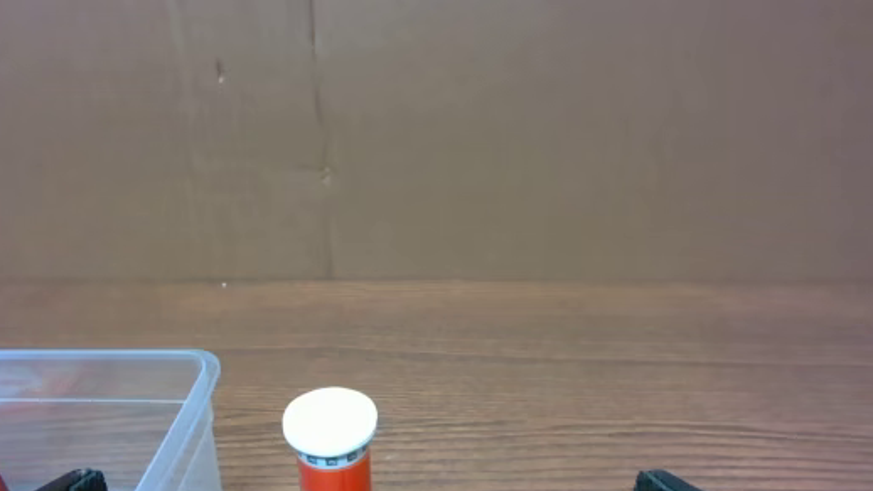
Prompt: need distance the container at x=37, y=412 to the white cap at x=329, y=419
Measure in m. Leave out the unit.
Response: 0.247

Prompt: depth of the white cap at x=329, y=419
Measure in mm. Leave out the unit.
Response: 197

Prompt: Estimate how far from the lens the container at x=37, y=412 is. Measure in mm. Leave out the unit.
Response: 346

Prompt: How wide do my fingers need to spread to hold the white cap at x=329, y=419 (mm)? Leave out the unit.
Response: 33

